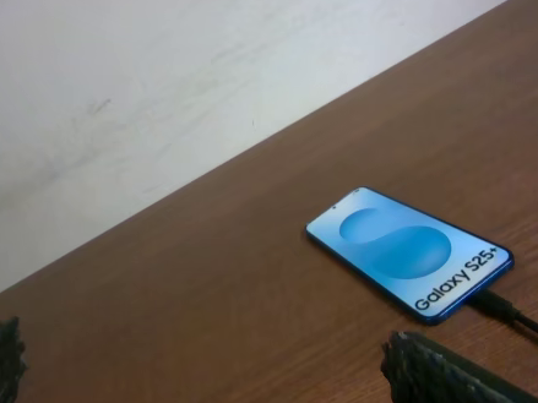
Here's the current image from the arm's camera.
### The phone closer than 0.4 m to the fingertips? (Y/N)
Y

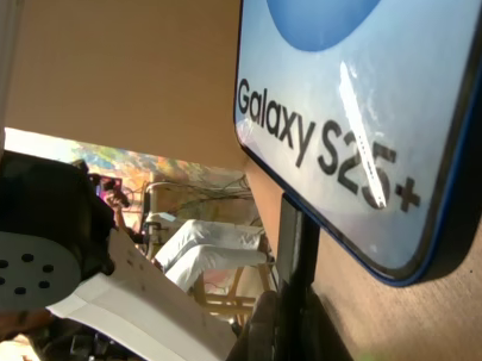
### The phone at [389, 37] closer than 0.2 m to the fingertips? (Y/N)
Y

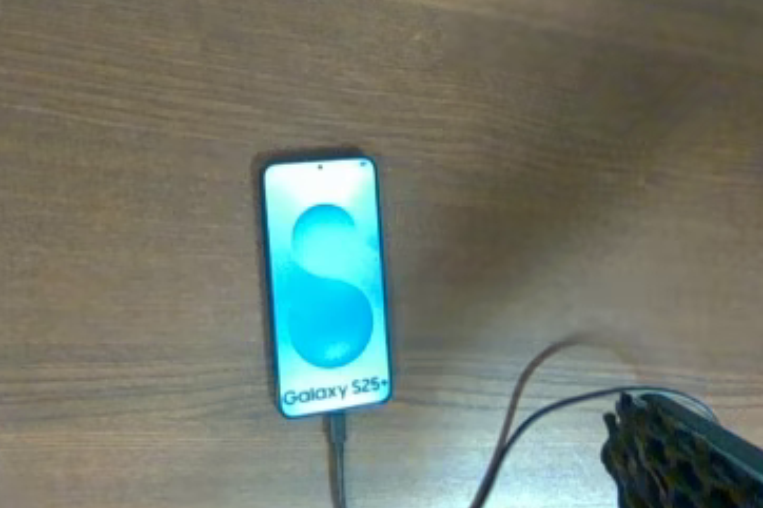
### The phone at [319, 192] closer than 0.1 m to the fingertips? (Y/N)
N

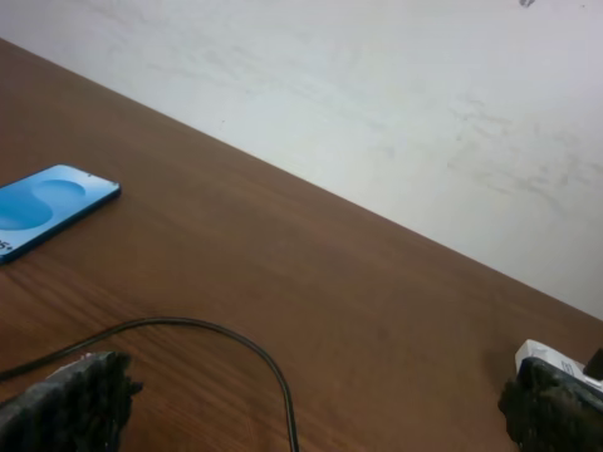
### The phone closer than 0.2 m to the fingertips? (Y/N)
N

